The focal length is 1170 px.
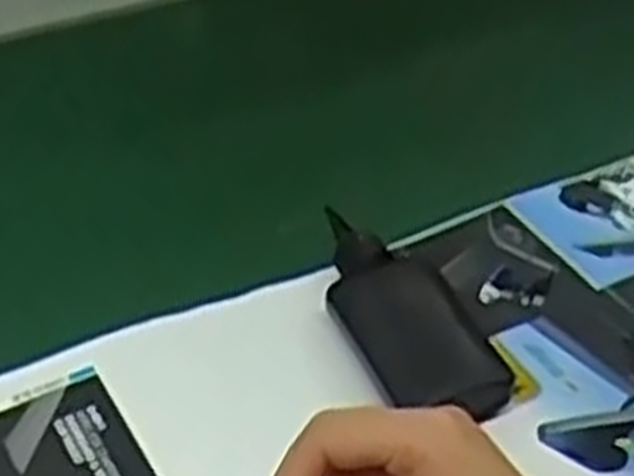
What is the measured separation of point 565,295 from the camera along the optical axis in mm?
576

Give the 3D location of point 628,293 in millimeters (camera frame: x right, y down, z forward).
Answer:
(156, 28, 578)

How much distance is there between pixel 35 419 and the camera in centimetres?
50.4

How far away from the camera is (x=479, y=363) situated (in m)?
0.519

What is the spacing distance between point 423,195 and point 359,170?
80 mm

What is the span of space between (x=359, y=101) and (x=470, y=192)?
0.167 m

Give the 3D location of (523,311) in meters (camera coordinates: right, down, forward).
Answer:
(0.099, 0.035, 0.559)

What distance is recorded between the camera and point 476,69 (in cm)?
101.2

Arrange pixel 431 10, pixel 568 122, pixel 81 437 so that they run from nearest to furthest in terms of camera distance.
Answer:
1. pixel 81 437
2. pixel 431 10
3. pixel 568 122

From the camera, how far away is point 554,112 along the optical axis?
3.413 ft

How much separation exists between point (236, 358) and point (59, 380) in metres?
0.076

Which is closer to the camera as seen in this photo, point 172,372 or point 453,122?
point 172,372

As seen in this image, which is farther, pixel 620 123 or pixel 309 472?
pixel 620 123

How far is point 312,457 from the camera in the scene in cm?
40.5

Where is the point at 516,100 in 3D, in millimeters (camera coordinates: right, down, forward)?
(177, -123, 1038)

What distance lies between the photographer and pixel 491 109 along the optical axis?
105.6cm

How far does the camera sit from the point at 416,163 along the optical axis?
1.146 meters

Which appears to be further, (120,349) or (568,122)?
(568,122)

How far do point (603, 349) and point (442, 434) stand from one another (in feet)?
0.564

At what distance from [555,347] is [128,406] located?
196 mm

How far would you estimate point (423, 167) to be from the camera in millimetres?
1158

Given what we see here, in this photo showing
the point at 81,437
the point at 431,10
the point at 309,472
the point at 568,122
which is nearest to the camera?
the point at 309,472

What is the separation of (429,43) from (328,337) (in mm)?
492
